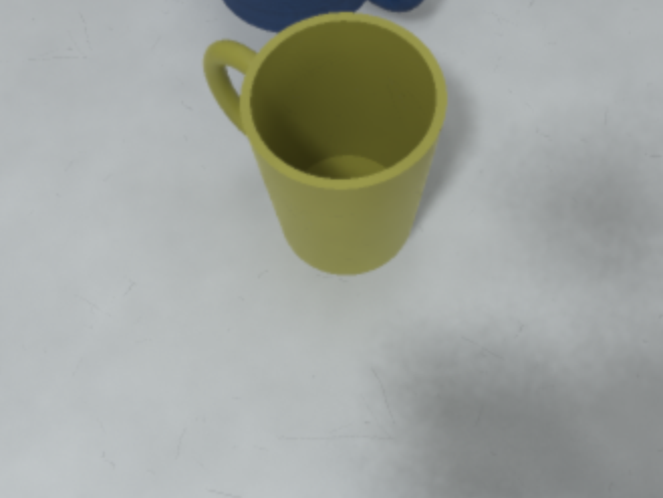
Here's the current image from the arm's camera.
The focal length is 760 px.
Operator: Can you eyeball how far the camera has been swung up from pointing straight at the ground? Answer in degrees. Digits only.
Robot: 22
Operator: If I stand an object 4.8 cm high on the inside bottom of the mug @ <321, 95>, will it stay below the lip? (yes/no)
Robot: yes
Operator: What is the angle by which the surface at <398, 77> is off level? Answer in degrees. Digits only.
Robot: 87
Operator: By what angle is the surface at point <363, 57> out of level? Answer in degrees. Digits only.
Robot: 87
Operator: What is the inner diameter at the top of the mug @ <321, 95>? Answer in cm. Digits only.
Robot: 6.5
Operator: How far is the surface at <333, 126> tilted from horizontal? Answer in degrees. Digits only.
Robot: 87
